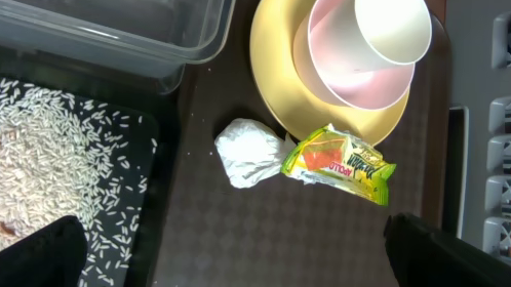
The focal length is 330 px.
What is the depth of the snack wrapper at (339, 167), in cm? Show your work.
Actual size ≈ 4.7 cm
Opposite edges: (334, 185), (349, 134)
Apparent size = √((349 − 334)² + (185 − 134)²) = 53 px
Depth = focal length × actual size ÷ apparent size = 330 × 4.7 ÷ 53 = 29.3 cm
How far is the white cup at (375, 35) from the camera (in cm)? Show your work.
Actual size ≈ 6.8 cm
Opposite edges: (343, 0), (403, 65)
Apparent size = √((403 − 343)² + (65 − 0)²) = 88 px
Depth = focal length × actual size ÷ apparent size = 330 × 6.8 ÷ 88 = 25.5 cm
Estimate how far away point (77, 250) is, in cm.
9.2
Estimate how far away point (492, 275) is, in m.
0.061
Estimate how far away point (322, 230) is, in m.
0.313
